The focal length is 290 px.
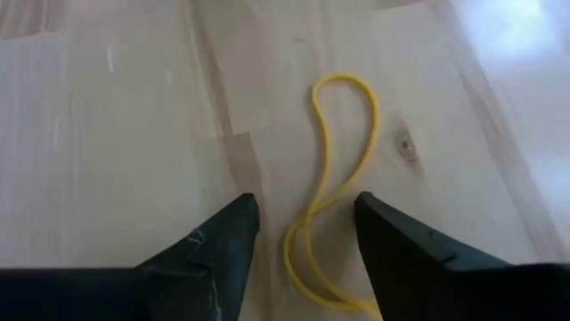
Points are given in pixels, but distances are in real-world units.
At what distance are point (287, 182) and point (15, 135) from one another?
99mm

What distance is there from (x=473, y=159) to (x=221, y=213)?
0.096 meters

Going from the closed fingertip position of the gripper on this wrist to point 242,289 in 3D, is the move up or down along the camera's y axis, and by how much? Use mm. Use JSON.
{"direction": "down", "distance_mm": 20}

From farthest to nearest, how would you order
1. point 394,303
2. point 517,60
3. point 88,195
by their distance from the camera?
point 517,60
point 88,195
point 394,303

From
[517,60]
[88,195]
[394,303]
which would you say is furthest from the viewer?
[517,60]

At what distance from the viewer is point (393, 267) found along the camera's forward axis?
7.8cm

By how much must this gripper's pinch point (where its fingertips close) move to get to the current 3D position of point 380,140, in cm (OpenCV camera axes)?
(2.7, -2.6, 0.1)

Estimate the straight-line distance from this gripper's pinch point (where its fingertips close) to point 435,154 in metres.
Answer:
0.052

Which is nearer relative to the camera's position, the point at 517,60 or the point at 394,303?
the point at 394,303

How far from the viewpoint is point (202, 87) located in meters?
0.112

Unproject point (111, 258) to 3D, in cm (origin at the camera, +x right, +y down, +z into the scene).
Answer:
(-5.6, 3.3, 9.5)

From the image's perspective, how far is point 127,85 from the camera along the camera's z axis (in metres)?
0.110

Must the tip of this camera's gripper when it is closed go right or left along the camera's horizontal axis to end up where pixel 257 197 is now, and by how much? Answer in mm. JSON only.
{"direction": "left", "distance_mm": 19}

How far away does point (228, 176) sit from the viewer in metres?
0.104

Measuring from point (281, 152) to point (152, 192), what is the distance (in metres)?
0.048

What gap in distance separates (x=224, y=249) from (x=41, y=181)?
0.079 m

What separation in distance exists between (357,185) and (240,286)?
2.09 inches

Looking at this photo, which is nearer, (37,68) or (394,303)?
(394,303)

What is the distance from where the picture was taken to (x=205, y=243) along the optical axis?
0.218 feet

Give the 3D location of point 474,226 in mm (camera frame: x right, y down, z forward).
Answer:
(70, 24, 104)

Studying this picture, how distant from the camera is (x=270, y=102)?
0.366ft

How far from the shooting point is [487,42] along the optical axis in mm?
125

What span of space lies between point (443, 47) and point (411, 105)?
33mm

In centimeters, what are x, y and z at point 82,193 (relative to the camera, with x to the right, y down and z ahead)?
(-6.9, 1.2, 9.9)

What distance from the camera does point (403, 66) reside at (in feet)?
0.391

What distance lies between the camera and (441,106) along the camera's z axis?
4.55 inches

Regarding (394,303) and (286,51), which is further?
(286,51)
